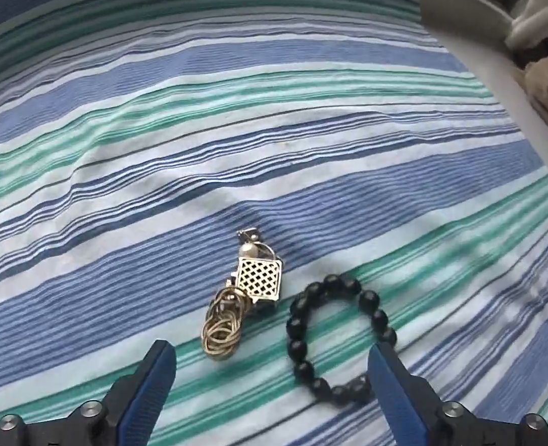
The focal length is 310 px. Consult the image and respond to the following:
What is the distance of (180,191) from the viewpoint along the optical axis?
18.8cm

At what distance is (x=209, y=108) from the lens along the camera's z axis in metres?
0.230

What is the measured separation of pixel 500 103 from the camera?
0.366 meters

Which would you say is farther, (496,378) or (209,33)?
(209,33)

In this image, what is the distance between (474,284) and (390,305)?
0.266ft

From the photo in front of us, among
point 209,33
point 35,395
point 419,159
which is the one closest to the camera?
point 35,395

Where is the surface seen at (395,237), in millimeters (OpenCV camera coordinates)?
(82, 8, 200)

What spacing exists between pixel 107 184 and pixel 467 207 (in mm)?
277

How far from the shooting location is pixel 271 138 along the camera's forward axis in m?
0.223

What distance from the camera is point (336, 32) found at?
345 millimetres

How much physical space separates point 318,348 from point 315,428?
44 millimetres

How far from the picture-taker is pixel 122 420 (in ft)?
0.201

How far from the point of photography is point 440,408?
6.4 cm

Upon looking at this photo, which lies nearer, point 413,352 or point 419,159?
point 413,352

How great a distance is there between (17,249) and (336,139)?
24.1cm

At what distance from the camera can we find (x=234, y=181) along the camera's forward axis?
198 millimetres

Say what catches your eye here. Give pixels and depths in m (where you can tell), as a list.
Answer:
- black bead bracelet (341, 342)
- striped cloth (71, 243): 0.159 m

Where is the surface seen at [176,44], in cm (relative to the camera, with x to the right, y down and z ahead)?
(-9.8, -18.7, 27.4)
